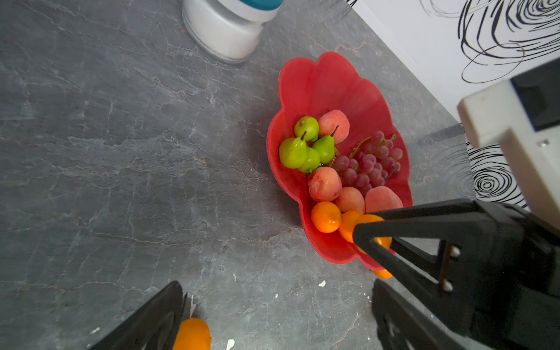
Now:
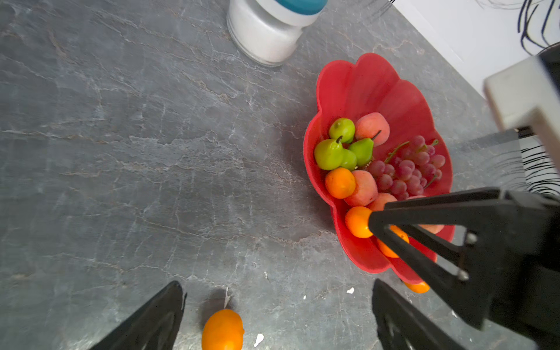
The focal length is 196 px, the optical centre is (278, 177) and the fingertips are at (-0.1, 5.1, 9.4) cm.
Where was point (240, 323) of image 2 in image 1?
[206, 332]
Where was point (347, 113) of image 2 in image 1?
[311, 110]
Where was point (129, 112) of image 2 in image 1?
[67, 110]
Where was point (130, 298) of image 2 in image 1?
[74, 321]
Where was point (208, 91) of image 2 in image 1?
[164, 88]
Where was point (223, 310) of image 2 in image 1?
[189, 319]
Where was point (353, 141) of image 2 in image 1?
[317, 139]
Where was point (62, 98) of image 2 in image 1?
out of view
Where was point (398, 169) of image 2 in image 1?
[361, 163]
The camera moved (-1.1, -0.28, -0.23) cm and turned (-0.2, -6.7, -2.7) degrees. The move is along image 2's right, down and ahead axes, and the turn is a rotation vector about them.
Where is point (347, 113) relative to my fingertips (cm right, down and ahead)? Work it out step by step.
Match in image 1: (311, 110)
Lens distortion: small
Corrected for the turn = (311, 110) rotated by (0.2, 6.7, 2.7) degrees = (338, 110)
Disparity in x = 338 - 347 = -9 px, too small to triangulate
Depth by eye ≈ 27.1 cm
Right of the camera ≈ 9.6 cm
Down from the camera ≈ -8.4 cm
From the fingertips = (right, down, depth) - fingertips = (9.6, -8.4, 27.1) - (-0.1, 5.1, 9.4) = (9.7, -13.5, 17.7) cm
Between the fingers? no
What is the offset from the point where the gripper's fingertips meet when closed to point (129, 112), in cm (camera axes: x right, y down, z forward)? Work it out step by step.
Match in image 1: (67, 110)
Lens distortion: small
Corrected for the turn = (67, 110) rotated by (0.2, 6.7, 2.7) degrees = (114, 108)
Disparity in x = 114 - 129 = -15 px
Pixels from centre = 114 - 278 = -164 px
Depth = (focal length × move right - pixels from centre × move ahead) / disparity = (196 × (-1.1) - (-164) × (-0.23)) / (-15) = (-215.6 - 37.72) / (-15) = -253.32 / (-15) = 16.9 cm
Right of the camera ≈ -12.9 cm
Down from the camera ≈ -5.3 cm
From the fingertips = (right, down, depth) - fingertips = (-12.9, -5.3, 16.9) - (-0.1, 5.1, 9.4) = (-12.8, -10.4, 7.5) cm
Between the fingers? no
